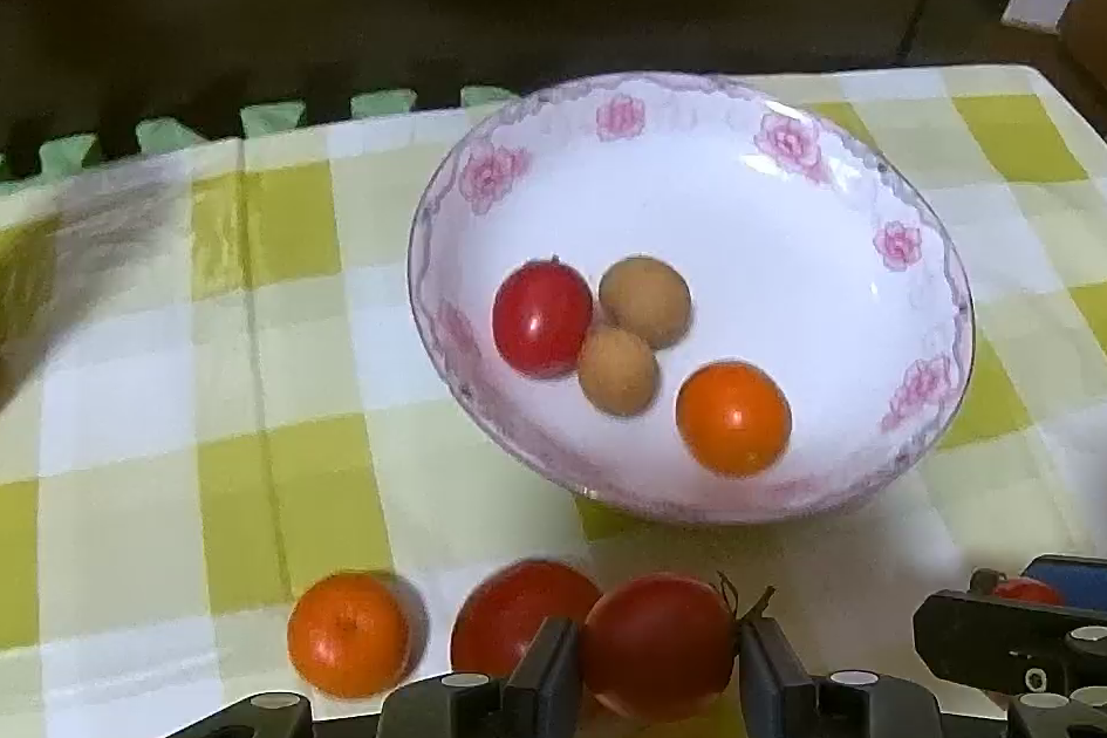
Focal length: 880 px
* **true width of the darker red tomato seen at (544, 300):** 29 mm
* **the orange fruit seen at (349, 633) or the darker red tomato seen at (544, 300) farther away:** the darker red tomato
* **depth to the white bowl seen at (824, 273):** 309 mm
